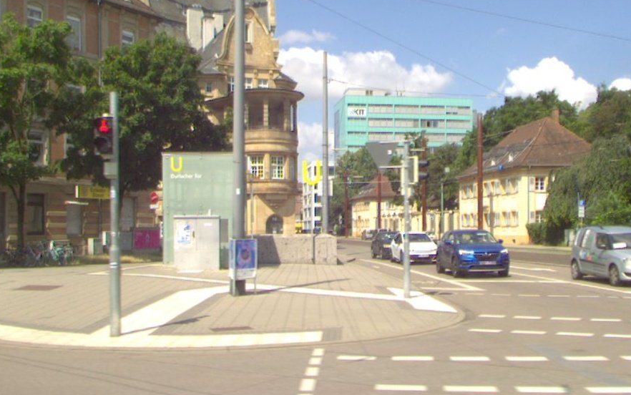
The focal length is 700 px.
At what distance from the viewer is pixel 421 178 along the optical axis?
16.2 m

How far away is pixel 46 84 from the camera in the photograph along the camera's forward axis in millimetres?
34946

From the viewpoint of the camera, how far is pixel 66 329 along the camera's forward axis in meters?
11.2

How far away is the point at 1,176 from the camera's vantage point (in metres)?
32.3

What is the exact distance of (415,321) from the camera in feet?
40.5

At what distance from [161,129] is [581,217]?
121 feet

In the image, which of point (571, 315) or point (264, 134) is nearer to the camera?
point (571, 315)

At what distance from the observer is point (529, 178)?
68005 millimetres

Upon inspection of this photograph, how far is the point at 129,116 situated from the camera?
36.1 metres

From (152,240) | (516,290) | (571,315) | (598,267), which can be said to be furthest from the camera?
(152,240)

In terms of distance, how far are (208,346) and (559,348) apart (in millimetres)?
4784

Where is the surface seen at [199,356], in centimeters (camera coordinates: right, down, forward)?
(-149, 197, 898)

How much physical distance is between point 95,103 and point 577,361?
104 feet

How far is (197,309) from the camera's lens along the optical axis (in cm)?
1350

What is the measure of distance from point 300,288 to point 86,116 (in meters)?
20.2

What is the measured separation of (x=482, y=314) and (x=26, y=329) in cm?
818

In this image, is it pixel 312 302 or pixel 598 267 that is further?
pixel 598 267

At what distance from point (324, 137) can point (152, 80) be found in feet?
48.4

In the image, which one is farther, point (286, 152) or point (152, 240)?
point (286, 152)

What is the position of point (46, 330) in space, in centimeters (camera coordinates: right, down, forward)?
(-425, 202, 1109)

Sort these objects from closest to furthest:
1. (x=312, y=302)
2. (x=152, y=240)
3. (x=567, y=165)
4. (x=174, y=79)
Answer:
(x=312, y=302) → (x=174, y=79) → (x=152, y=240) → (x=567, y=165)

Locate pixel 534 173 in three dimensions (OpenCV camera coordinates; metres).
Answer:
(21.28, -2.22, 68.22)

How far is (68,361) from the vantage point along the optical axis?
8638 mm
